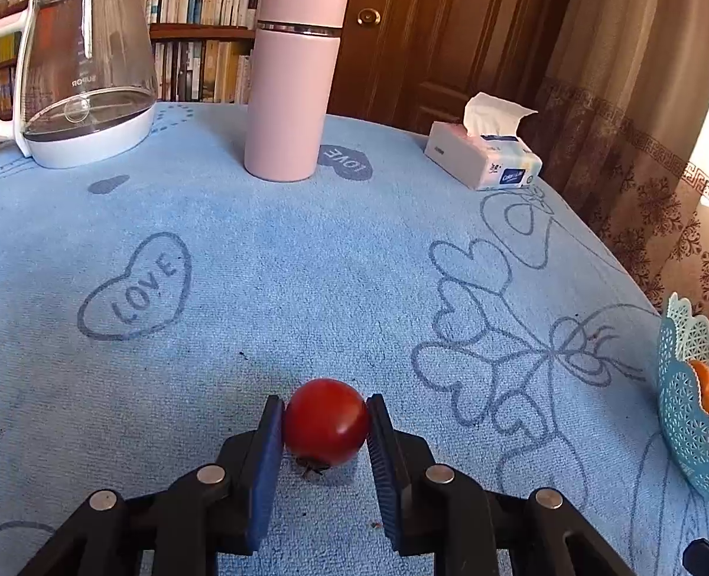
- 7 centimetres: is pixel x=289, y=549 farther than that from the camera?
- yes
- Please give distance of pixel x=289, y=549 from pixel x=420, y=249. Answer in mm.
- 202 millimetres
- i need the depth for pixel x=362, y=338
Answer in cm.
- 18.2 centimetres
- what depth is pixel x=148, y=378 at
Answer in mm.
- 134 millimetres
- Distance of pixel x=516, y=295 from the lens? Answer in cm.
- 24.3 centimetres
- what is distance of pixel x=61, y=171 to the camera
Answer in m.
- 0.227 metres
